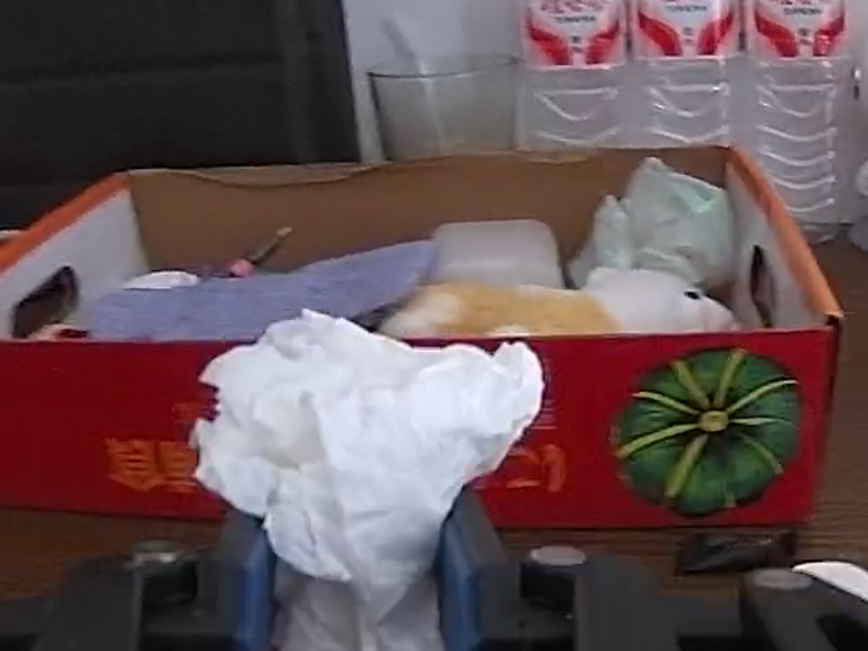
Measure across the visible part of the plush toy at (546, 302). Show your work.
Physical span ~ 12.2 cm
Edges: (400, 306), (713, 299)
Span in the image = sqrt((713 - 400)**2 + (306 - 299)**2) = 313 px
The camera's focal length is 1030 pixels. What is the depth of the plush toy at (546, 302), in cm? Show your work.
Depth = focal length * physical span / span in the image = 1030 * 12.2 / 313 = 40.1 cm
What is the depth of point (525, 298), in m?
0.366
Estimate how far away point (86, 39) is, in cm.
56.8
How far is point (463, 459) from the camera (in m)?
0.124
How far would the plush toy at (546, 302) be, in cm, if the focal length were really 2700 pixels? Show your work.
Depth = focal length * physical span / span in the image = 2700 * 12.2 / 313 = 105.2 cm
